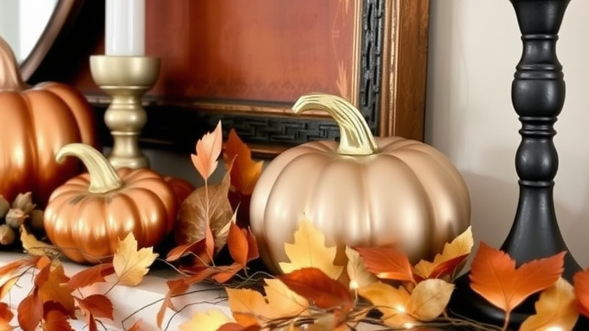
The overall length of the brass candlestick seen at 125,102 works out to 82 millimeters.
